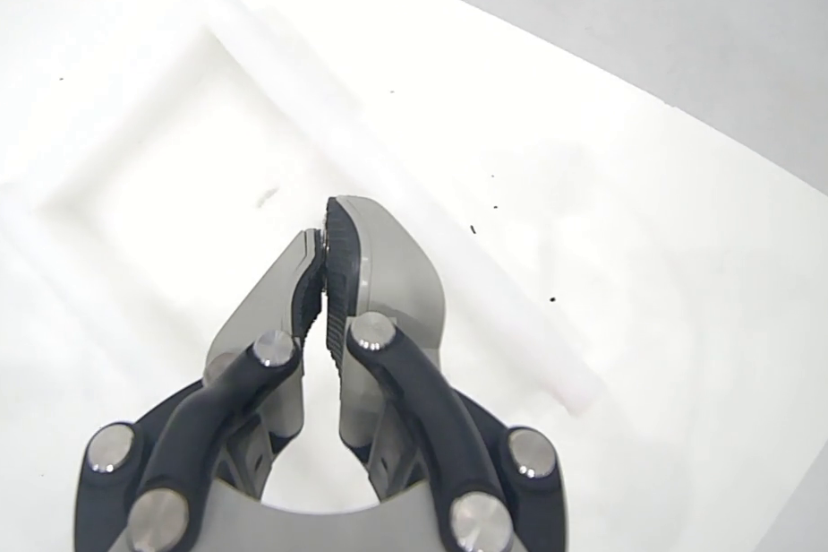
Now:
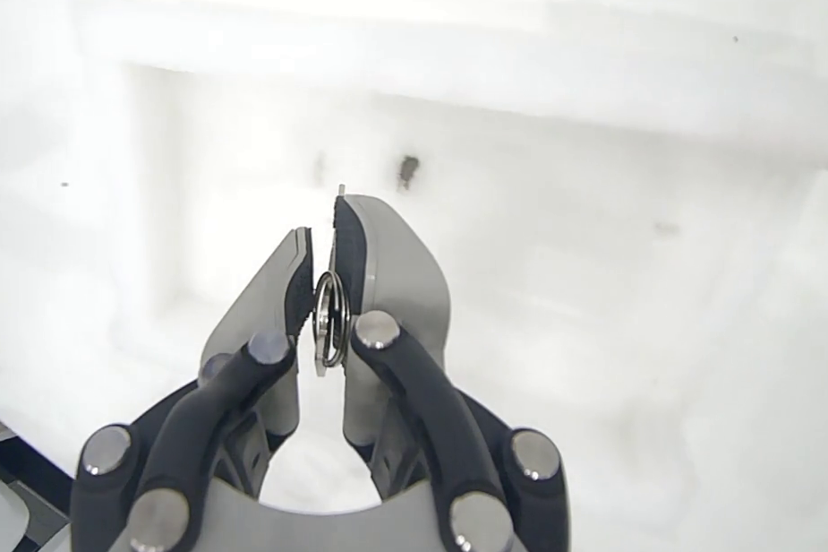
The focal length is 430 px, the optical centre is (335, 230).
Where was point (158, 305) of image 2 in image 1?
[72, 437]
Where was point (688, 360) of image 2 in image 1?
[534, 401]
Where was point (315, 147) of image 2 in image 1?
[229, 265]
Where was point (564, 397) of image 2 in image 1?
hidden
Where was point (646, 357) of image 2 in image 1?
[504, 404]
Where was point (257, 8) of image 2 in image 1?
[183, 166]
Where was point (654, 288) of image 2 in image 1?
[493, 344]
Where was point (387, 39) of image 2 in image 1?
[280, 184]
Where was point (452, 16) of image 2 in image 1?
[323, 168]
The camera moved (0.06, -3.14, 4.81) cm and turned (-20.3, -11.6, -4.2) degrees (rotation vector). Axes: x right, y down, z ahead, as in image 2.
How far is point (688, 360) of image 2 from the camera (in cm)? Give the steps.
In image 1: (534, 401)
Lens distortion: too large to triangulate
Depth ≈ 16.3 cm
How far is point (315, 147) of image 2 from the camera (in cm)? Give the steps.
In image 1: (229, 265)
Lens distortion: small
Corrected for the turn = (229, 265) rotated by (20.3, 11.6, 4.2) degrees = (320, 106)
Disparity in y = 106 - 147 = -41 px
Pixels from centre = 106 - 230 = -124 px
Depth = (focal length * move down - pixels from centre * move ahead) / disparity = (430 * (-3.14) - (-124) * 4.81) / (-41) = (-1350.2 - (-596.44)) / (-41) = -753.76 / (-41) = 18.4 cm
